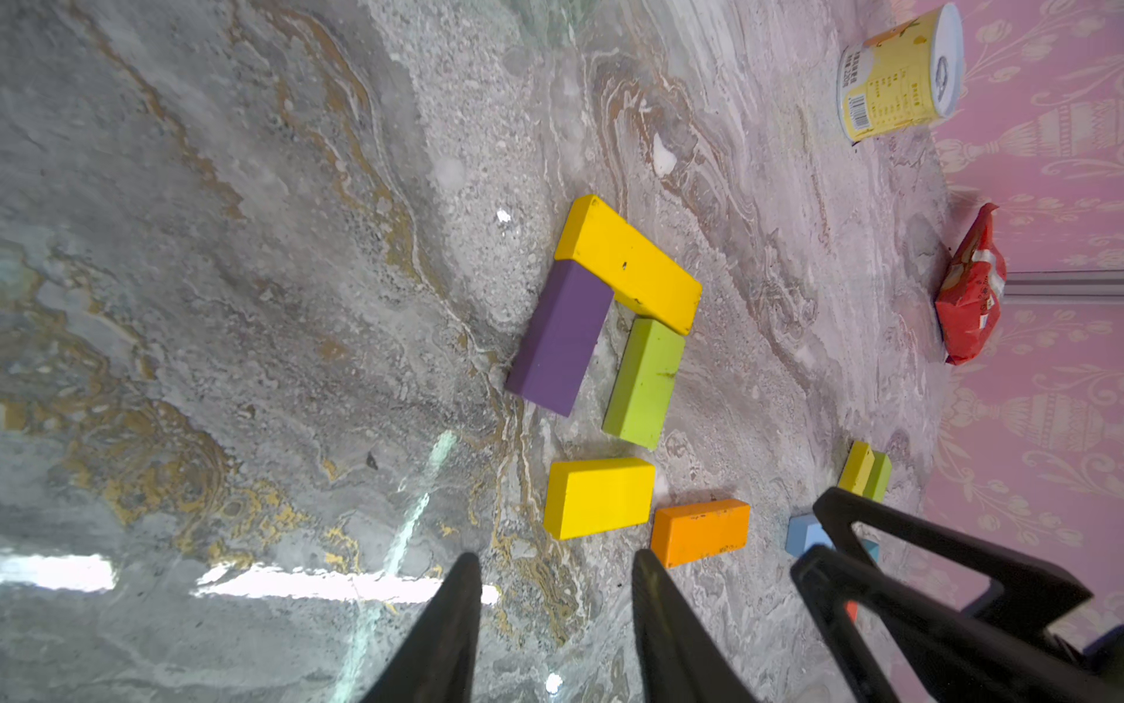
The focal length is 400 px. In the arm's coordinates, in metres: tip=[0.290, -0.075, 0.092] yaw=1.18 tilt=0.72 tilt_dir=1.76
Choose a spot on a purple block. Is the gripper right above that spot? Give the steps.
Purple block: at (559, 340)
Going straight down, the gripper lands at: (441, 462)
Gap right in the picture ≈ 0.049 m
Gap up in the picture ≈ 0.045 m
Picture right, in the arm's axes = (cos(yaw), sin(yaw)) = (cos(1.18), sin(1.18)) = (0.381, 0.925)
Picture up, in the arm's axes = (-sin(yaw), cos(yaw)) = (-0.925, 0.381)
Move = gap right · picture right + gap up · picture up = 0.049 · (0.381, 0.925) + 0.045 · (-0.925, 0.381) = (-0.023, 0.062) m
Goal = tip + move = (0.290, -0.075) + (-0.023, 0.062) = (0.267, -0.013) m
Length of the move = √((-0.023)² + 0.062²) = 0.066 m
Lined up (within 0.02 m)? 0.066 ≥ 0.02, so no
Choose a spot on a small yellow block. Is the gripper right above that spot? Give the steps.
Small yellow block: at (599, 494)
Going straight down, the gripper lands at: (441, 462)
Gap right in the picture ≈ 0.073 m
Gap up in the picture ≈ -0.026 m
Picture right, in the arm's axes = (cos(yaw), sin(yaw)) = (cos(1.18), sin(1.18)) = (0.381, 0.925)
Picture up, in the arm's axes = (-sin(yaw), cos(yaw)) = (-0.925, 0.381)
Move = gap right · picture right + gap up · picture up = 0.073 · (0.381, 0.925) + (-0.026) · (-0.925, 0.381) = (0.052, 0.058) m
Goal = tip + move = (0.290, -0.075) + (0.052, 0.058) = (0.342, -0.017) m
Length of the move = √(0.052² + 0.058²) = 0.078 m
Lined up (within 0.02 m)? 0.078 ≥ 0.02, so no
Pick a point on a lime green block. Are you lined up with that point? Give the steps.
Lime green block: at (653, 350)
Going straight down, the gripper lands at: (441, 462)
Gap right in the picture ≈ 0.109 m
Gap up in the picture ≈ 0.036 m
Picture right, in the arm's axes = (cos(yaw), sin(yaw)) = (cos(1.18), sin(1.18)) = (0.381, 0.925)
Picture up, in the arm's axes = (-sin(yaw), cos(yaw)) = (-0.925, 0.381)
Move = gap right · picture right + gap up · picture up = 0.109 · (0.381, 0.925) + 0.036 · (-0.925, 0.381) = (0.008, 0.115) m
Goal = tip + move = (0.290, -0.075) + (0.008, 0.115) = (0.298, 0.040) m
Length of the move = √(0.008² + 0.115²) = 0.115 m
Lined up (within 0.02 m)? 0.115 ≥ 0.02, so no
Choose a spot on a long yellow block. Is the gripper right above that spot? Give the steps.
Long yellow block: at (603, 242)
Going straight down, the gripper lands at: (441, 462)
Gap right in the picture ≈ 0.073 m
Gap up in the picture ≈ 0.085 m
Picture right, in the arm's axes = (cos(yaw), sin(yaw)) = (cos(1.18), sin(1.18)) = (0.381, 0.925)
Picture up, in the arm's axes = (-sin(yaw), cos(yaw)) = (-0.925, 0.381)
Move = gap right · picture right + gap up · picture up = 0.073 · (0.381, 0.925) + 0.085 · (-0.925, 0.381) = (-0.051, 0.100) m
Goal = tip + move = (0.290, -0.075) + (-0.051, 0.100) = (0.239, 0.025) m
Length of the move = √((-0.051)² + 0.100²) = 0.112 m
Lined up (within 0.02 m)? 0.112 ≥ 0.02, so no
